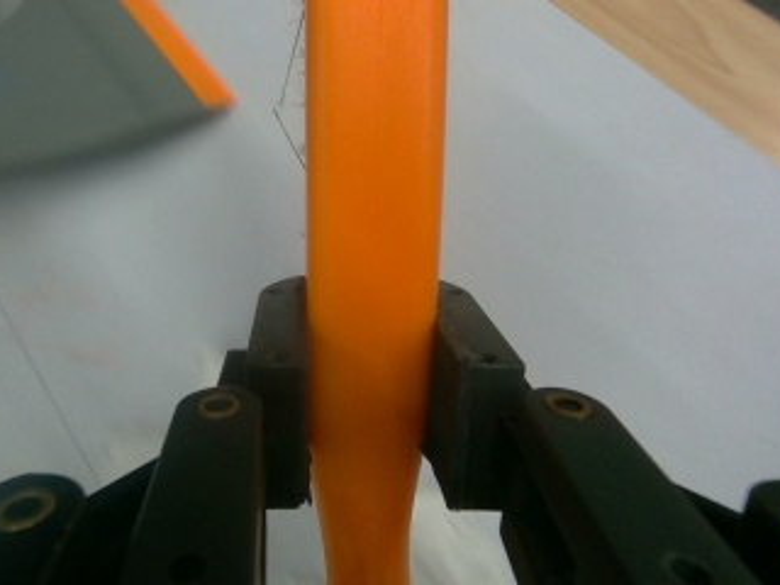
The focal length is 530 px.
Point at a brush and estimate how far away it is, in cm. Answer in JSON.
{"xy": [374, 220], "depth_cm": 8.4}
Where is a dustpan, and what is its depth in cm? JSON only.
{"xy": [6, 84], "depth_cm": 26.3}
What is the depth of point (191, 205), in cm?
23.5
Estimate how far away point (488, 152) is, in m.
0.235
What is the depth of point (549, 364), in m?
0.200
